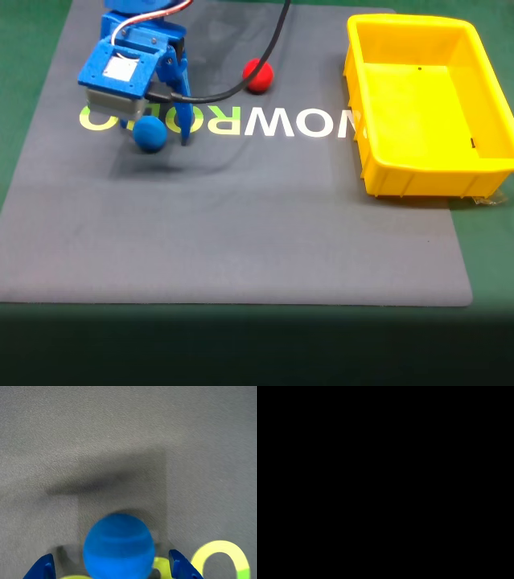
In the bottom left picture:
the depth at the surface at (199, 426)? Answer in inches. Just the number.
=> 4.6
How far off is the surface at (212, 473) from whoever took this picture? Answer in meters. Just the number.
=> 0.113
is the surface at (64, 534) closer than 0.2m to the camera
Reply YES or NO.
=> YES
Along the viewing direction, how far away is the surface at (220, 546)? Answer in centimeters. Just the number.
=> 11.1
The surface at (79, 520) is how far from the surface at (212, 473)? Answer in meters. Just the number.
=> 0.109
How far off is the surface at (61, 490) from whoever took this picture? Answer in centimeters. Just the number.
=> 10.2
